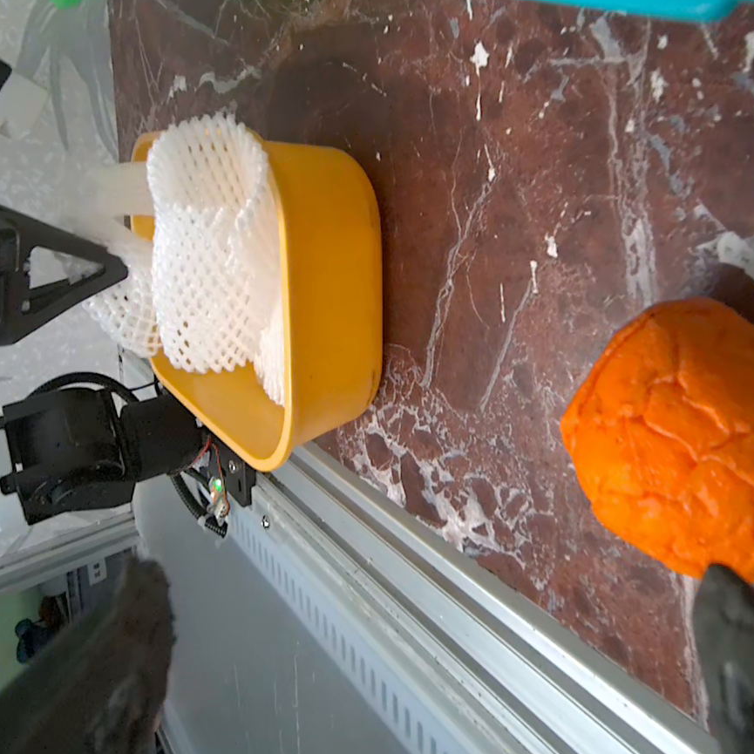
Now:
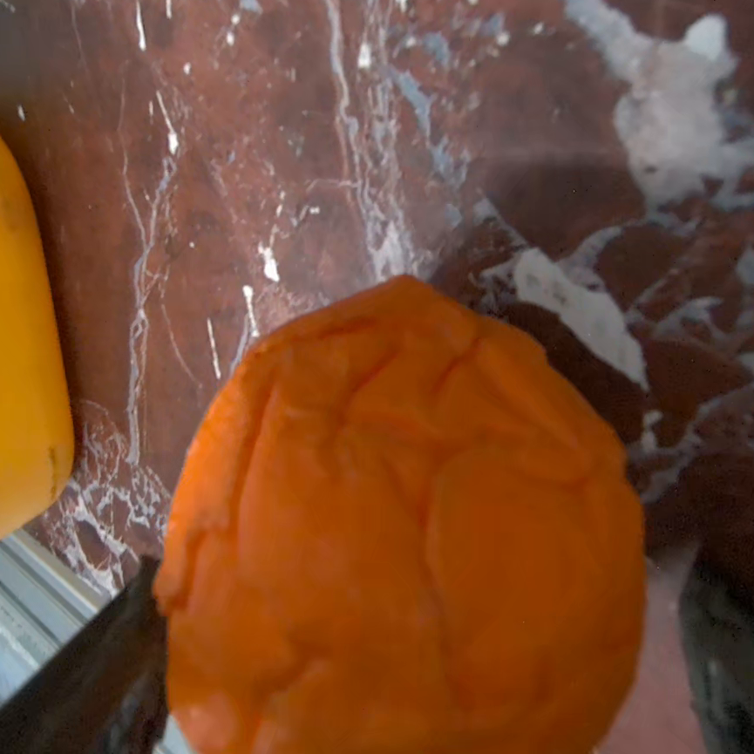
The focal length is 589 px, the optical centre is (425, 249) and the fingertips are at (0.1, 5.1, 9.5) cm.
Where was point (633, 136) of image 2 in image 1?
out of view
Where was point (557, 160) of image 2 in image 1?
[746, 182]
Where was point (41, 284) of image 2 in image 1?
[378, 263]
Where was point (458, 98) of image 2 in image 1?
[687, 149]
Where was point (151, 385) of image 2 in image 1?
[449, 330]
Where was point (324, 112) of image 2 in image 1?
[600, 156]
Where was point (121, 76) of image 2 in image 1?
[460, 135]
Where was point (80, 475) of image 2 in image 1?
[378, 399]
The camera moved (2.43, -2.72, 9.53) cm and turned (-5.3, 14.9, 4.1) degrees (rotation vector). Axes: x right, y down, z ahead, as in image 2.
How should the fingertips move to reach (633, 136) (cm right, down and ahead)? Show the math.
Match in image 1: out of view, so can't triangulate
Estimated depth: about 8.7 cm
Right of the camera = (x - centre x) * depth / focal length = (633 - 425) * 8.7 / 589 = 3.1 cm
Down from the camera = (y - centre y) * depth / focal length = (136 - 249) * 8.7 / 589 = -1.7 cm
Offset = (right, down, depth) - fingertips = (3.1, -1.7, 8.7) - (0.1, 5.1, 9.5) = (3.0, -6.8, -0.8) cm
Between the fingers? no
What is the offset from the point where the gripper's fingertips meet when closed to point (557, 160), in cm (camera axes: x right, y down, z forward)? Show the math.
Match in image 1: (746, 182)
Lens distortion: small
With the camera's turn undone = (746, 182) rotated by (5.3, -14.9, -4.1) degrees = (565, 119)
Shift in y = 119 - 160 = -41 px
Pixels from centre = 119 - 249 = -130 px
Depth = (focal length * move down - pixels from centre * move ahead) / shift = (589 * (-2.72) - (-130) * 9.53) / (-41) = (-1602.08 - (-1238.9)) / (-41) = -363.18 / (-41) = 8.9 cm
Right of the camera = (x - centre x) * depth / focal length = (557 - 425) * 8.9 / 589 = 2.0 cm
Down from the camera = (y - centre y) * depth / focal length = (160 - 249) * 8.9 / 589 = -1.3 cm
Offset = (right, down, depth) - fingertips = (2.0, -1.3, 8.9) - (0.1, 5.1, 9.5) = (1.9, -6.4, -0.6) cm
Between the fingers? no
